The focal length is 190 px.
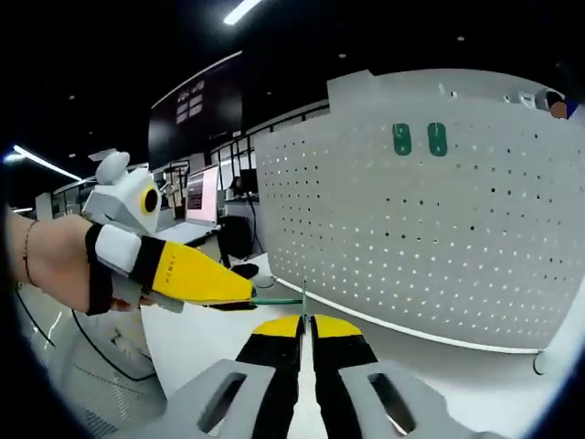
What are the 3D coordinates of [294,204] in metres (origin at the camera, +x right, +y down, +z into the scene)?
(-0.019, -0.042, 0.394)

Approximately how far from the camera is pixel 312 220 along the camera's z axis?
0.372m

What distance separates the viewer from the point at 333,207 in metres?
0.329

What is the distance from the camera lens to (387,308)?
29.8 centimetres

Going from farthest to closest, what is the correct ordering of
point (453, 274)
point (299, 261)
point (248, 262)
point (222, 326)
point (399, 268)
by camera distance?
point (248, 262) > point (299, 261) > point (222, 326) > point (399, 268) > point (453, 274)

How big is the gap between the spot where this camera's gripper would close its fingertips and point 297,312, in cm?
28.7

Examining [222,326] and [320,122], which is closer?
[320,122]

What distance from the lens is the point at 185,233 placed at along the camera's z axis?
67.2 centimetres

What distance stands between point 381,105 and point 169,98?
35.65 inches

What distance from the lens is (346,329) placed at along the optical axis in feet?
0.274

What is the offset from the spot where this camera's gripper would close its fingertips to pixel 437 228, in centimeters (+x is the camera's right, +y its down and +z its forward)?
(16.7, -5.1, 8.7)

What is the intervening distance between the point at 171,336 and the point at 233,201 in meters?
2.839

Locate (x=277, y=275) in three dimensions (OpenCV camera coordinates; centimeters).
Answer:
(-7.3, 13.7, 51.1)

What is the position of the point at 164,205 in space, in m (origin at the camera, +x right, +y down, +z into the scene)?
(-3.224, -0.461, 3.623)

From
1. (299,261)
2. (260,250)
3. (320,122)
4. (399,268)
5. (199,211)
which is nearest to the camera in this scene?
(399,268)

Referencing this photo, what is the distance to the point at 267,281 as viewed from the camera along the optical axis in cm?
51.6

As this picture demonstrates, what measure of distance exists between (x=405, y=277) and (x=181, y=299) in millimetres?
289

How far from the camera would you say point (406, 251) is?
25.5cm

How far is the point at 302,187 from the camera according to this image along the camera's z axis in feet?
1.209

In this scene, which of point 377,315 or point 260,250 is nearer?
point 377,315

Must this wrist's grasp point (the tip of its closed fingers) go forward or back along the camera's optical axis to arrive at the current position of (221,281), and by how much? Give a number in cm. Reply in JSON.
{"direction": "back", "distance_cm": 1.8}

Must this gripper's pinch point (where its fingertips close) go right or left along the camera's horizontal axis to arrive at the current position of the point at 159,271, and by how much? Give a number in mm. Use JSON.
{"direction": "left", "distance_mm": 106}

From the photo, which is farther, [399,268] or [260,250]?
[260,250]

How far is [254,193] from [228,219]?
57.7cm

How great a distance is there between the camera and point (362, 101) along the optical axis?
7.779 feet

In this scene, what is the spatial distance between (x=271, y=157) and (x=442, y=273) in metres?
0.399

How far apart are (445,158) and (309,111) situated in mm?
4111
